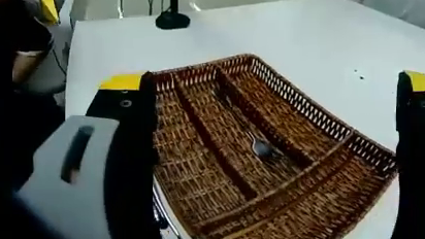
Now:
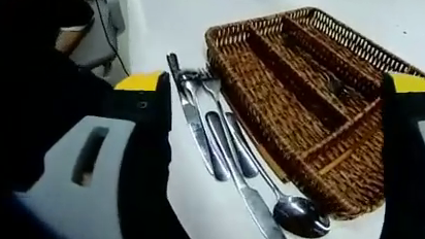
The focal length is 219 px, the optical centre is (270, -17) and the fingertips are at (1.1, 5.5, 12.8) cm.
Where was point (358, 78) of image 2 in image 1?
[286, 143]
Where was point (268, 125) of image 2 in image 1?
[179, 184]
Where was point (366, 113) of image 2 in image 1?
[293, 182]
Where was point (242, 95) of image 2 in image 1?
[158, 150]
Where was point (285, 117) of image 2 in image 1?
[200, 178]
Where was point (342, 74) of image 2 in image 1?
[272, 135]
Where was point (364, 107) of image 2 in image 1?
[292, 174]
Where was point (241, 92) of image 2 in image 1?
[158, 146]
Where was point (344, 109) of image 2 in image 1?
[267, 175]
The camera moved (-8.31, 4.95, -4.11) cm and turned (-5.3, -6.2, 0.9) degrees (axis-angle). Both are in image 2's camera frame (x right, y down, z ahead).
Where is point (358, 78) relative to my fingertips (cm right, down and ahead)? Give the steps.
Same point in image 1: (286, 143)
Lens distortion: too large to triangulate
Depth ~ 29.3 cm
Right of the camera ~ 13.5 cm
Down from the camera ~ 14.7 cm
Offset = (right, down, depth) - fingertips = (13.5, 14.7, 29.3) - (1.1, 5.5, 12.8) = (12.4, 9.2, 16.5) cm
Would closing now pinch that exact spot? no
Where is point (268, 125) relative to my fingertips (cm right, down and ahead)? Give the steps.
Same point in image 1: (179, 184)
Lens distortion: too large to triangulate
Depth ~ 19.6 cm
Right of the camera ~ -0.2 cm
Down from the camera ~ 15.1 cm
Offset = (right, down, depth) - fingertips = (-0.2, 15.1, 19.6) - (1.1, 5.5, 12.8) = (-1.3, 9.6, 6.8) cm
Would closing now pinch that exact spot? no
